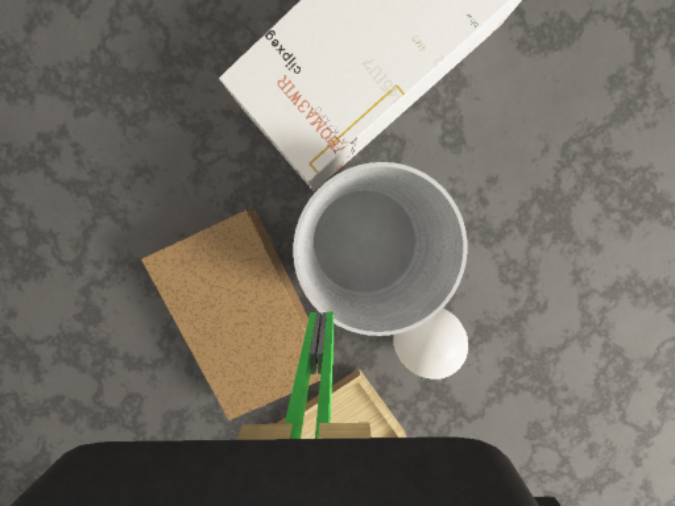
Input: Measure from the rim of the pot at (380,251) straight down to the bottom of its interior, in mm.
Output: About 93 mm
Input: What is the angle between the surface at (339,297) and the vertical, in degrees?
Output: About 3 degrees
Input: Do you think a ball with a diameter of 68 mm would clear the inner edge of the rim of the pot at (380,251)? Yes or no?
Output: Yes
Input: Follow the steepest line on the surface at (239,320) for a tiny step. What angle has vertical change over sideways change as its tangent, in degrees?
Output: About 0 degrees
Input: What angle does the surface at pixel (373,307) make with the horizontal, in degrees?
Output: About 87 degrees
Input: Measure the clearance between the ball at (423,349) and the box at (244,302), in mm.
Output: About 69 mm
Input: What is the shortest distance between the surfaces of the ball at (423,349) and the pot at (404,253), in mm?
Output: About 19 mm
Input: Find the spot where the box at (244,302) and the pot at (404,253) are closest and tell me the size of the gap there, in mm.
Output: About 30 mm
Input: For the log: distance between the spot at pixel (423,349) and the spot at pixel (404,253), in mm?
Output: About 95 mm
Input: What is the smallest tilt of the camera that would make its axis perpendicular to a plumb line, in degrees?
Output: About 84 degrees
